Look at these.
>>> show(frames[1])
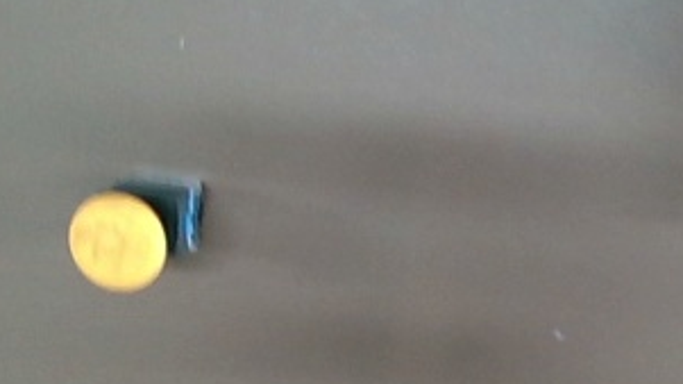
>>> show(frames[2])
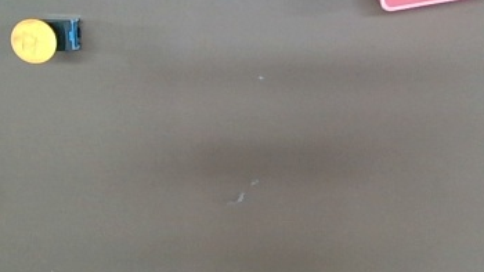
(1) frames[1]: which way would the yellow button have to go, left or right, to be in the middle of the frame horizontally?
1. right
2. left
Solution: 1
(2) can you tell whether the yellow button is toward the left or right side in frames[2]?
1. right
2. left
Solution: 2
